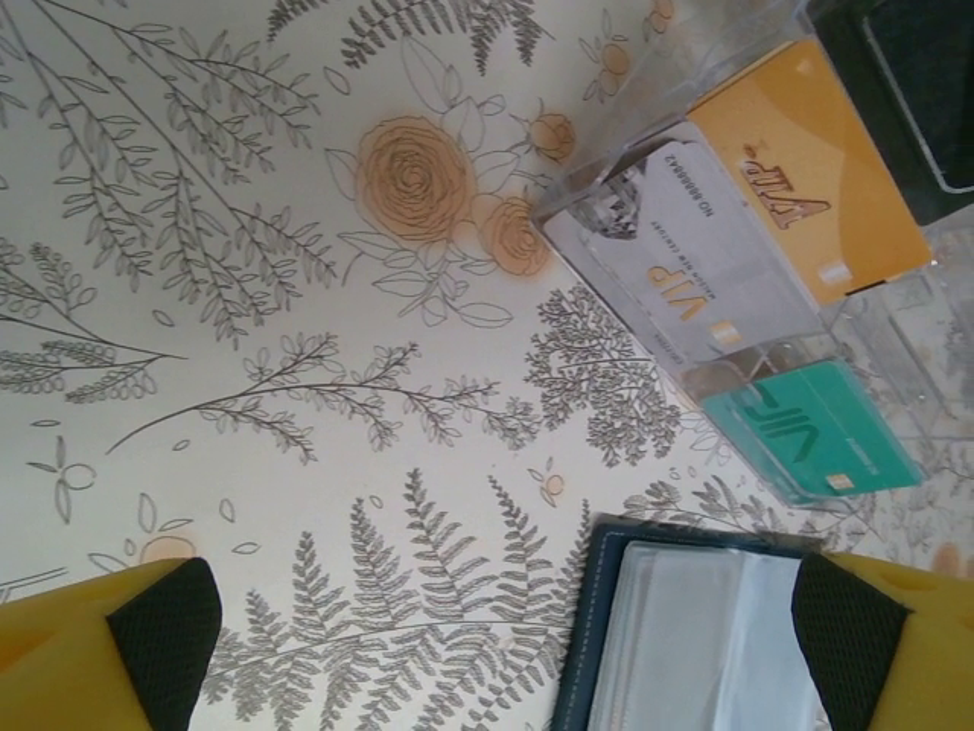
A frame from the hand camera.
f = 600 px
lateral correction for the teal credit card: right
lens-to-teal credit card distance: 24 centimetres
